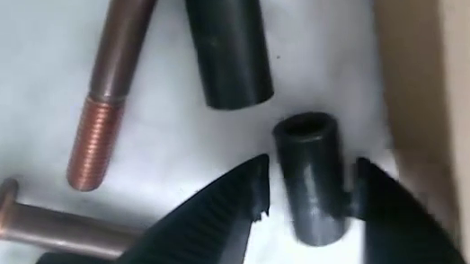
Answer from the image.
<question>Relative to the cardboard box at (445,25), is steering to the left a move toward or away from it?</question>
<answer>away from</answer>
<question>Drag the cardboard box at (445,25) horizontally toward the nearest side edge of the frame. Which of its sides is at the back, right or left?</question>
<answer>left</answer>
